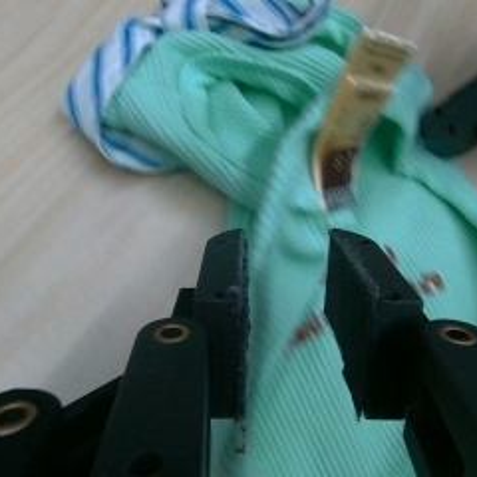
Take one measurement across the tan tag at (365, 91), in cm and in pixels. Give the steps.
Real size ~ 5.5 cm
Endpoints: (322, 198), (389, 34)
Apparent size = sqrt((389 - 322)**2 + (198 - 34)**2) = 177 px
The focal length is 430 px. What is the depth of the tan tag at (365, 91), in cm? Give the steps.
Distance = focal length * real size / apparent size = 430 * 5.5 / 177 = 13.4 cm
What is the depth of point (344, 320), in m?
0.092
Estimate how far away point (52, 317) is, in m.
0.151
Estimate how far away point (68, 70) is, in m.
0.195
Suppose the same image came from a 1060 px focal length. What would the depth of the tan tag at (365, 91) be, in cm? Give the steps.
Distance = focal length * real size / apparent size = 1060 * 5.5 / 177 = 32.9 cm
